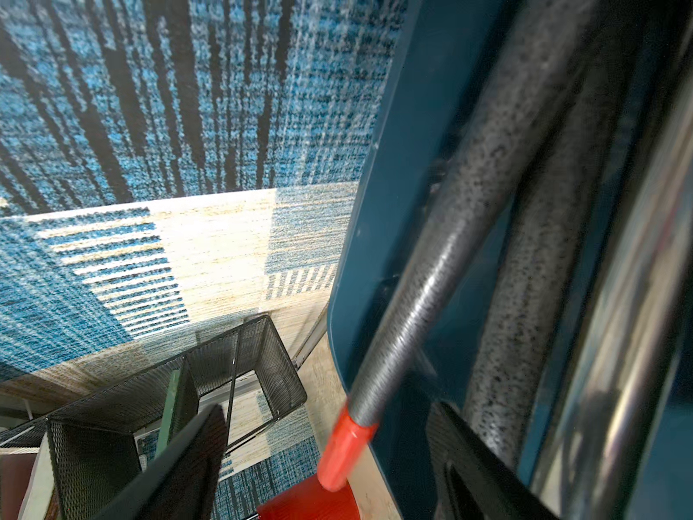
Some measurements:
In this image, the depth of point x=333, y=47 is roughly 5.7 inches.
The real-world distance between point x=468, y=198 and point x=333, y=47 is approximately 4.0 inches.
A straight line from point x=101, y=360 to point x=3, y=156 would be 11.4 inches long.
Depth-wise, point x=251, y=143 exceeds point x=508, y=444 by 2.6 inches.
Behind point x=468, y=198, at a greater camera distance, sits point x=101, y=360, by 8.7 inches.
The distance from the camera to point x=645, y=439 is 3.4 inches.
Point x=3, y=156 has a depth from the camera of 4.8 inches.
